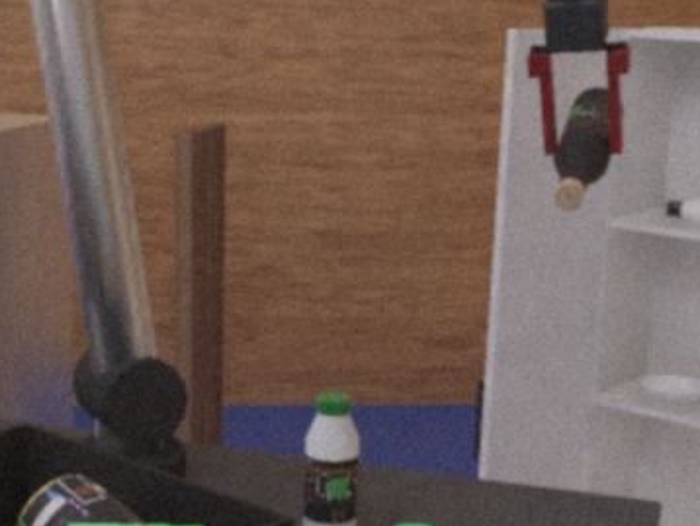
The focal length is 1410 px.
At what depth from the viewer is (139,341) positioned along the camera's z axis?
132.1 cm

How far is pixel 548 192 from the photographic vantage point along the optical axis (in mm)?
2110

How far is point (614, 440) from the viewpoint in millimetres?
2373

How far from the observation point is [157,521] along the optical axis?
3.492ft
